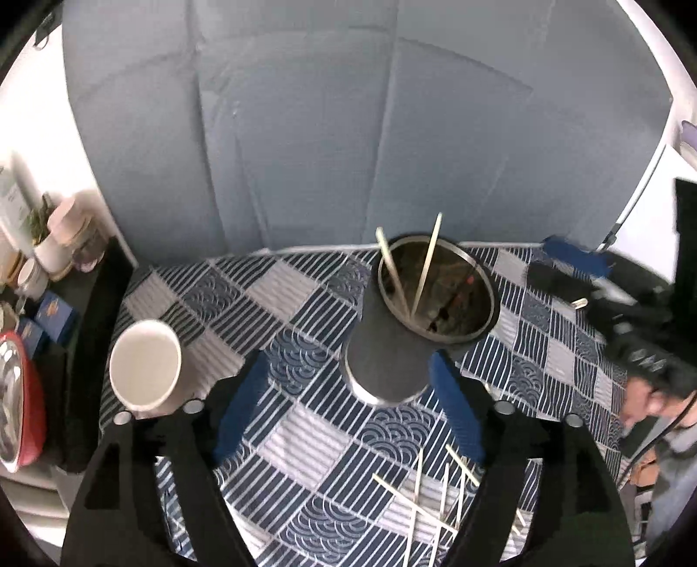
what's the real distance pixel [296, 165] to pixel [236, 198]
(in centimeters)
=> 9.0 centimeters
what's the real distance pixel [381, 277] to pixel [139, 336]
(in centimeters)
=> 26.3 centimeters
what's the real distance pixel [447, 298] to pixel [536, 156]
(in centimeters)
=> 29.8 centimeters
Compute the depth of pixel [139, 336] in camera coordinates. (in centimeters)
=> 22.6 centimeters
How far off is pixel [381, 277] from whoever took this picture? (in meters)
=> 0.193 meters
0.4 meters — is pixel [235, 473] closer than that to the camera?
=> Yes
